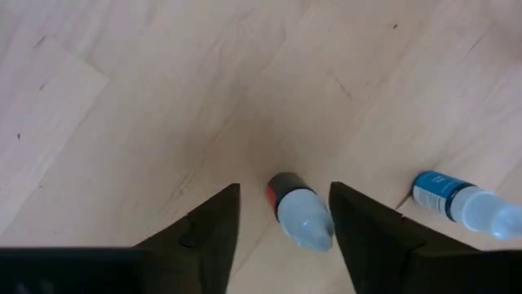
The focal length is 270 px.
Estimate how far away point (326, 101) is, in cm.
11.8
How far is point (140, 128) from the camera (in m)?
0.11
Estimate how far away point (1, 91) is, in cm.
9.8
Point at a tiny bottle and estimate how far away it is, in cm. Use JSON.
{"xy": [470, 204], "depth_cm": 10.5}
